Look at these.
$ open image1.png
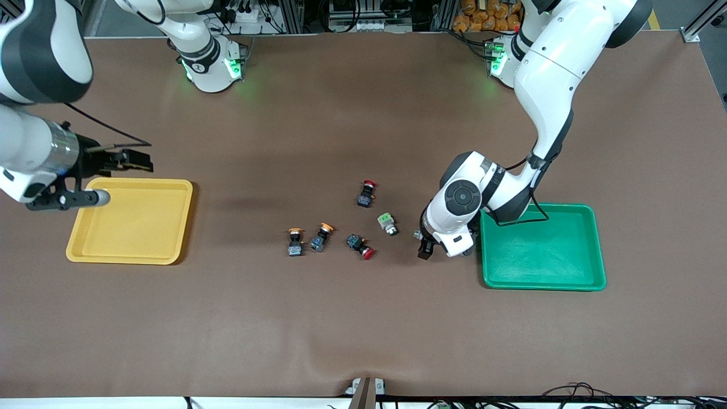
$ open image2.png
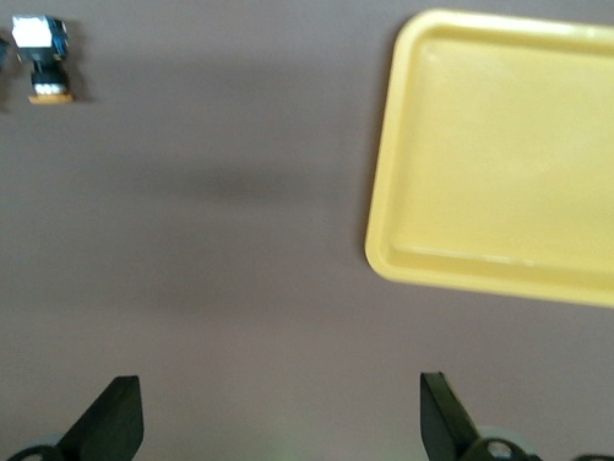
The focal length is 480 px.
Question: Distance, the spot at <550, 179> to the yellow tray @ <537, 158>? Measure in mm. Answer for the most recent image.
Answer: roughly 27 millimetres

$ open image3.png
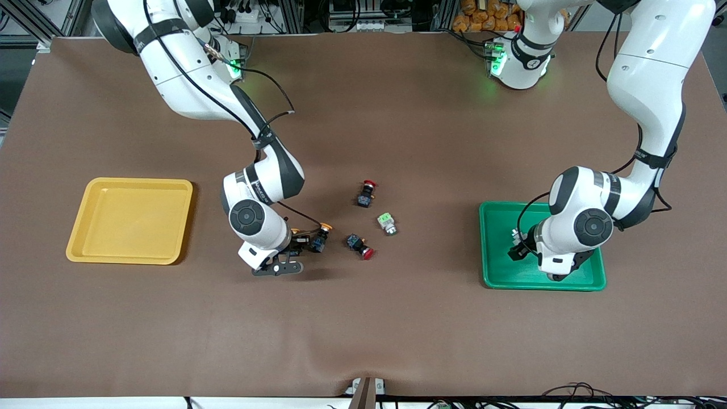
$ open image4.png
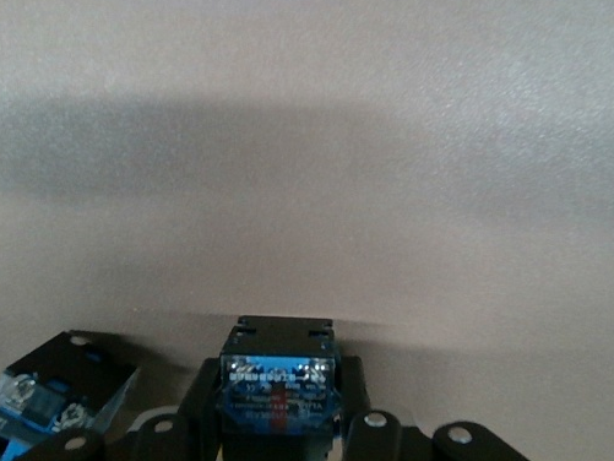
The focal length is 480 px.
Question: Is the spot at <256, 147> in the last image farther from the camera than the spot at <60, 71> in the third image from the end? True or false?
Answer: false

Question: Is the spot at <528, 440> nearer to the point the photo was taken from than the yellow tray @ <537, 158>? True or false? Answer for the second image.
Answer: false

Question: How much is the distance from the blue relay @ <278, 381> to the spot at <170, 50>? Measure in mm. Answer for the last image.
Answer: roughly 106 millimetres

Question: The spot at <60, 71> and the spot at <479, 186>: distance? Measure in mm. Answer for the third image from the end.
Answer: roughly 429 millimetres

